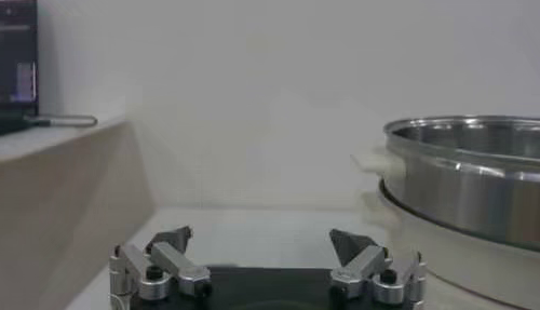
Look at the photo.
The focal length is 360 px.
Which is closer: the steamer seen at [495, 180], pixel [84, 75]?
The steamer seen at [495, 180]
Depth to pixel [509, 173], please.
Around 303 mm
Quick one: depth of pixel [377, 106]?
Around 697 mm
Is pixel [293, 107] more distant from the camera than 500 mm? True or false?
True
Guess how far pixel [226, 217] is from the lens.
Around 730 mm
Say the depth of pixel [185, 112].
Around 728 mm
What is the distance between the steamer seen at [495, 180] and pixel [120, 58], measured point to point?
Around 678 mm
Pixel [120, 58]: less than 300 mm from camera? True or false?
False
